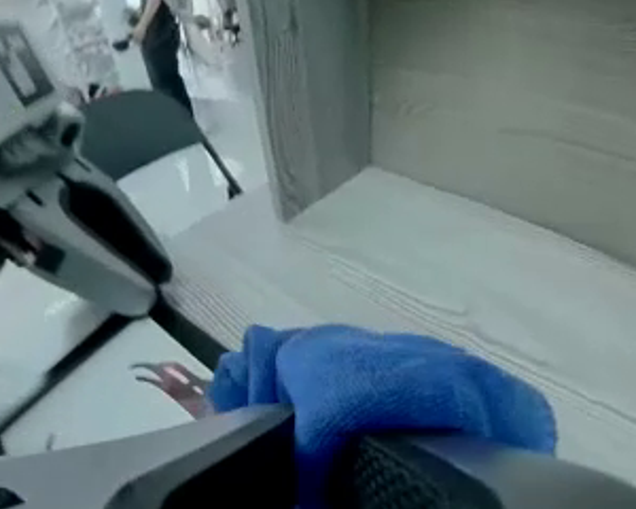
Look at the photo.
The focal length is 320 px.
What distance is pixel (x=488, y=272) from the camera at?
about 21.6cm
Work out whether pixel (x=113, y=60) or pixel (x=357, y=312) is the more distant one.
pixel (x=113, y=60)
Pick the farther one: pixel (x=613, y=264) or pixel (x=223, y=435).
pixel (x=613, y=264)
Is pixel (x=422, y=200) in excess of 10cm from the lens?
yes
Along the viewing direction, how far away is pixel (x=83, y=9)?
about 221.2cm
